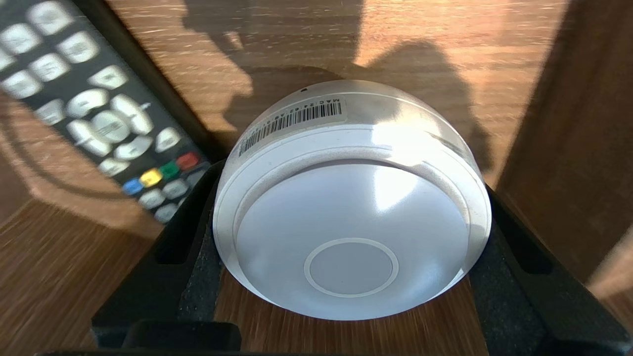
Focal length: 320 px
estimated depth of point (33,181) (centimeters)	16.9
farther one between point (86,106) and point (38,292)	point (38,292)
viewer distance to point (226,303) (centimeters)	17.3
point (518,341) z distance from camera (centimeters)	7.2
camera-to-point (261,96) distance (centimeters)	13.9
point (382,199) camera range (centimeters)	7.8
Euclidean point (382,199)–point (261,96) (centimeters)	8.4
